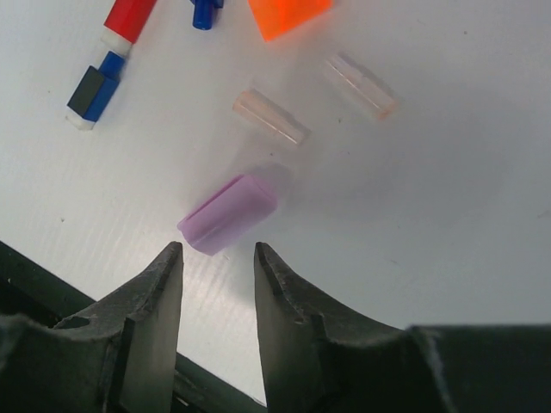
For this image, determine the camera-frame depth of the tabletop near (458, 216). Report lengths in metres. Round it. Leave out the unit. 0.15
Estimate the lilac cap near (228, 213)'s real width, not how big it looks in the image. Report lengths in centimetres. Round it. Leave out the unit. 2
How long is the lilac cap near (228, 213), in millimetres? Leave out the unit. 47
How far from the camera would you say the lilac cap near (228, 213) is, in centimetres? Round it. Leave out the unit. 17
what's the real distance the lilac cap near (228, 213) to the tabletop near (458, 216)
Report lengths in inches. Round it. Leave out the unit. 4
